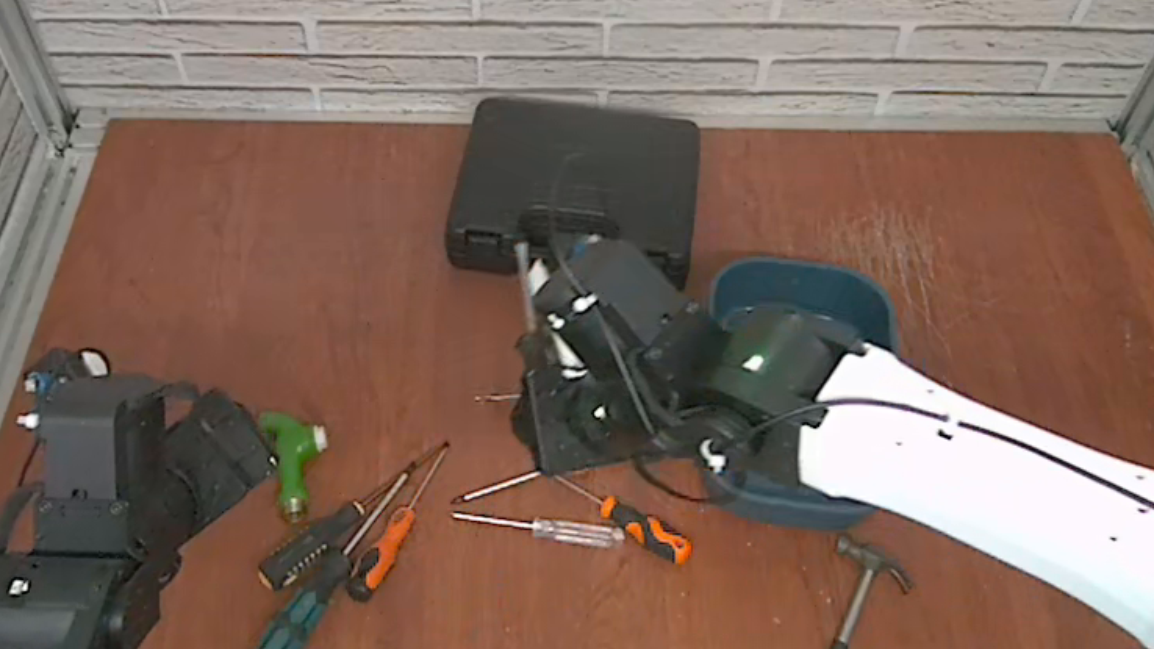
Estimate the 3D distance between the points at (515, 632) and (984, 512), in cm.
48.3
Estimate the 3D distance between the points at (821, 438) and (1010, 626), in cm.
48.8
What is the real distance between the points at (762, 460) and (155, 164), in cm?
84.1
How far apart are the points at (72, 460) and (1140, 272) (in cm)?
98.8
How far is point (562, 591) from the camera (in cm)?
90.5
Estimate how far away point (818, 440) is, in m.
0.530
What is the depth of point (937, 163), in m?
1.210
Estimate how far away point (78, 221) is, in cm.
115.1
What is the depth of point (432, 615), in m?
0.891
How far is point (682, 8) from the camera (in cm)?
116.1
